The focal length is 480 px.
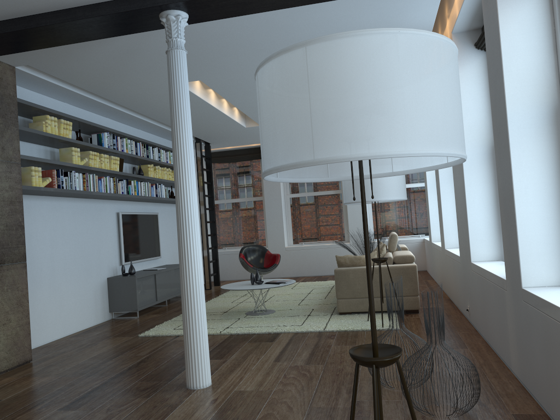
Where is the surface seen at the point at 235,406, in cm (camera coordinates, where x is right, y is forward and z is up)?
(-30, 325, -131)

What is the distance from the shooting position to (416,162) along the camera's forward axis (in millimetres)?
1934

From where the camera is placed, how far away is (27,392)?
12.7 ft

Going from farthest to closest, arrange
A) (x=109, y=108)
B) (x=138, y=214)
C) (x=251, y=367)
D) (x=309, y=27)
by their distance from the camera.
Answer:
(x=138, y=214) → (x=109, y=108) → (x=309, y=27) → (x=251, y=367)

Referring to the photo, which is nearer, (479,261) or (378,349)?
(378,349)

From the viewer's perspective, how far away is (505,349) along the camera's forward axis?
366cm

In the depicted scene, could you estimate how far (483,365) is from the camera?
3.72m

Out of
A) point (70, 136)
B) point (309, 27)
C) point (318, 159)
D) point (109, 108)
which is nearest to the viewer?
point (318, 159)

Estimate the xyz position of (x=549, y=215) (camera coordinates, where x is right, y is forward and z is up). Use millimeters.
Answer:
(1706, 3065, -33)

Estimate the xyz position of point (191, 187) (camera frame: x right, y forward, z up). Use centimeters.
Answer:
(-68, 373, 17)

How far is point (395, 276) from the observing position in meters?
5.88

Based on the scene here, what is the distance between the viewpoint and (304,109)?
143 cm

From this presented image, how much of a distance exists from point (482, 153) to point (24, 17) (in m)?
4.28

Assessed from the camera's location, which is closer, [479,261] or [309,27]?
[309,27]

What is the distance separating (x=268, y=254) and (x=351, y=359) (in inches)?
213

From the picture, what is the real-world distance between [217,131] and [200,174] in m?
1.09

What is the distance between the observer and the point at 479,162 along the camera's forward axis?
4.84 meters

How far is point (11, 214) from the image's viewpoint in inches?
187

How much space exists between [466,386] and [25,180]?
15.3 ft

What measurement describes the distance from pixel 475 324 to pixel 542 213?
2.13m

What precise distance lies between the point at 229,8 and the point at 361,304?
3759 mm

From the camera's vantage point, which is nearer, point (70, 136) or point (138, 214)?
point (70, 136)

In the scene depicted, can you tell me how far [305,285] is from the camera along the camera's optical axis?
355 inches
